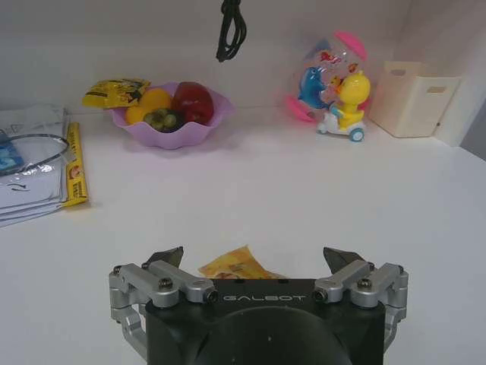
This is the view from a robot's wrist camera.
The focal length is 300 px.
<question>What's the camera's distance to the small box?</question>
<answer>roughly 548 millimetres</answer>
<question>For a two-finger grasp, how wide is the small box?</question>
<answer>roughly 134 millimetres</answer>
<question>What is the depth value of the yellow packet at (108, 94)?</question>
<answer>roughly 500 millimetres</answer>
<question>How long is the yellow packet at (108, 94), as best you can tell?</question>
<answer>roughly 96 millimetres</answer>
